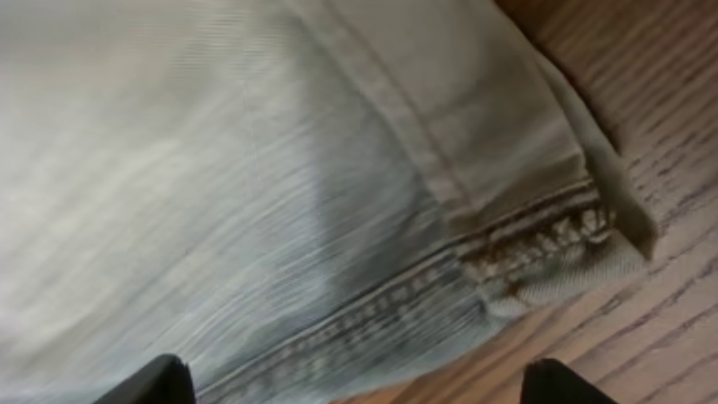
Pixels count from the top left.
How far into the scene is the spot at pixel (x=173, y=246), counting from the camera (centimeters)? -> That's 17.9 cm.
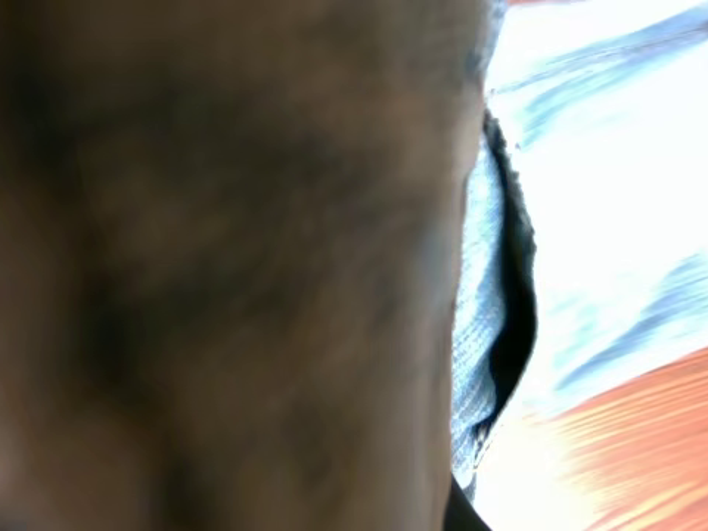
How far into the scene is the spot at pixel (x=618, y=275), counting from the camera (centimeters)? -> That's 31.0 cm.
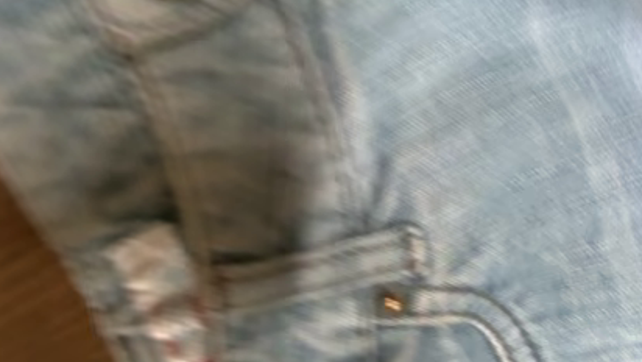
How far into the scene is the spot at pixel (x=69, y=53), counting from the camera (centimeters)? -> That's 12.2 cm.
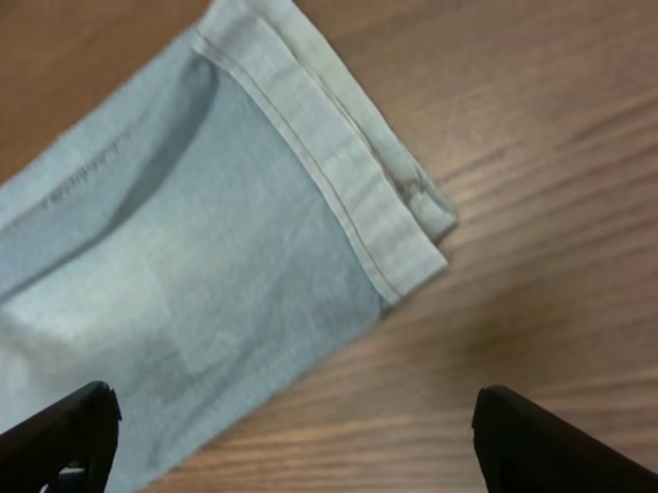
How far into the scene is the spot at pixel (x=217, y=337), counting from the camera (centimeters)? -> That's 27.4 cm.
